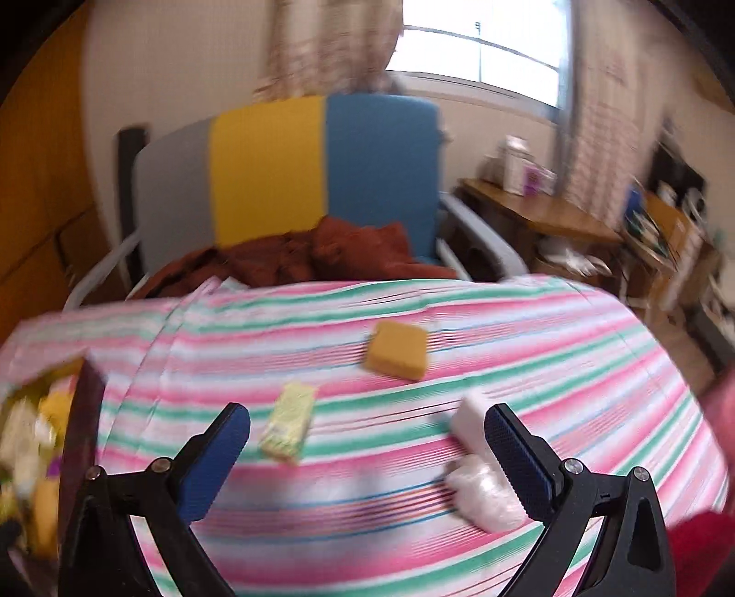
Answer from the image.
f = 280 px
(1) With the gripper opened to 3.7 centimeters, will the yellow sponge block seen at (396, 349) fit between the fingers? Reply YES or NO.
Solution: NO.
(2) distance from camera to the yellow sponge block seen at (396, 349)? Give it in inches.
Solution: 11.3 inches.
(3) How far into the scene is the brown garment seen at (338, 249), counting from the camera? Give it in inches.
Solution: 18.5 inches.
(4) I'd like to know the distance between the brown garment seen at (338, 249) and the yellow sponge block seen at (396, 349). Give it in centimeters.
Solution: 24.8 centimeters.
